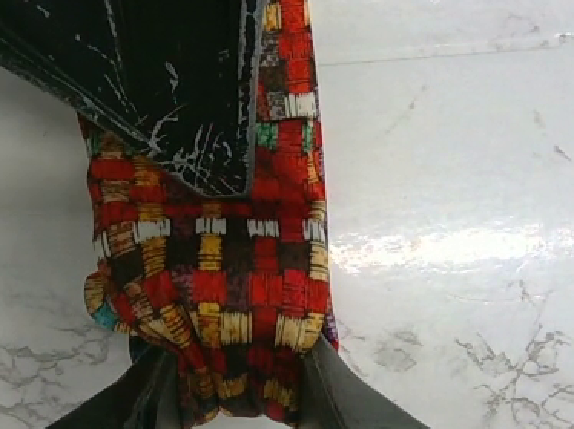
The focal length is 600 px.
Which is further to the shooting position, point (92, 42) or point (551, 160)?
point (551, 160)

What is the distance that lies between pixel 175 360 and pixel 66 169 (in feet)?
0.210

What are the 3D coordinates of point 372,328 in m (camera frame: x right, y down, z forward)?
(0.024, 0.032, 0.168)

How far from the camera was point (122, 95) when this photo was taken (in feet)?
0.370

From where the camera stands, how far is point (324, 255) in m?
0.134

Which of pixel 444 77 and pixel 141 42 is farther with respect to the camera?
pixel 444 77

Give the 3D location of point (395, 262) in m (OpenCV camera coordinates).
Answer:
(0.029, 0.013, 0.165)

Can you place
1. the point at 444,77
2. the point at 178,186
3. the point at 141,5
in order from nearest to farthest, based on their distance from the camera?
the point at 141,5, the point at 178,186, the point at 444,77

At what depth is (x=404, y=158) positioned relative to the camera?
6.29 inches

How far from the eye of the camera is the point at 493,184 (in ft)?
0.533

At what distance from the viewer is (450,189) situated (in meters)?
0.162

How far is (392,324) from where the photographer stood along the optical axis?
16.8cm

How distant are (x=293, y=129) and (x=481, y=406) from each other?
0.101m

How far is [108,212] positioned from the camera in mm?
134

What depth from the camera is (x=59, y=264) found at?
15.9cm

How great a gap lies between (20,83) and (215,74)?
66mm

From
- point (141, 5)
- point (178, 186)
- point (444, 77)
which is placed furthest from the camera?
point (444, 77)

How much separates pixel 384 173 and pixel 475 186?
0.024 m

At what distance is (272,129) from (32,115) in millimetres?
64

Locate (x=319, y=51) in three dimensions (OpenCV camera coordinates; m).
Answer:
(0.008, -0.040, 0.153)

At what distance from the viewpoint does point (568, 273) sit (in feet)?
0.553

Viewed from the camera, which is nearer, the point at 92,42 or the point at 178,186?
the point at 92,42
